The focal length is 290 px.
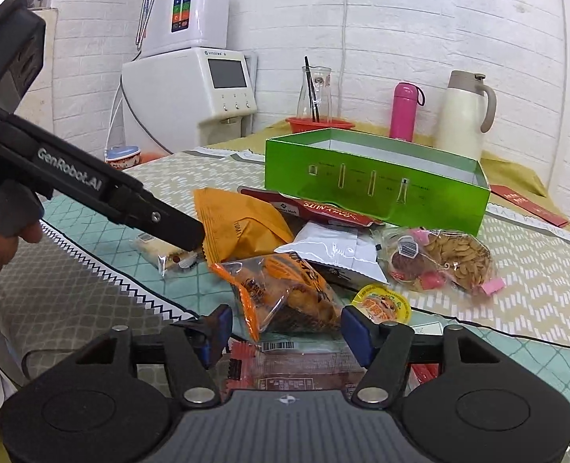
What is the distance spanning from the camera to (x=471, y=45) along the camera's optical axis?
0.56 m

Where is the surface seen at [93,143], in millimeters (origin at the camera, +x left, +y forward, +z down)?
(722, 911, -335)

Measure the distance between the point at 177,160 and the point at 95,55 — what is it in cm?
74.2

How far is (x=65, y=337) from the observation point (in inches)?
5.65

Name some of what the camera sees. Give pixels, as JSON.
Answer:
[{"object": "water dispenser", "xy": [192, 86]}]

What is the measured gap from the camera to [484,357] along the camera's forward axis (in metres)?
0.06

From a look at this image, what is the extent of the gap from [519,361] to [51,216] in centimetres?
51.5

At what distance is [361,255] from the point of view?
8.11 inches

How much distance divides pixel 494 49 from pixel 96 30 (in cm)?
129.1

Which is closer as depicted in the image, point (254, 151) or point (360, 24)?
point (254, 151)

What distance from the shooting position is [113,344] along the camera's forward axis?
0.07m

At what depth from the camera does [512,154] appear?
617mm

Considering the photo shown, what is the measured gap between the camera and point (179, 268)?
9.06 inches

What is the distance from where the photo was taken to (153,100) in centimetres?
81.8

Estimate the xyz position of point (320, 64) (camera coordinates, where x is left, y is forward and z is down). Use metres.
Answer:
(-0.106, 0.782, -0.502)

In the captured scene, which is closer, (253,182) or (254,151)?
(253,182)

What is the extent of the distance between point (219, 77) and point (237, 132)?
0.23 m
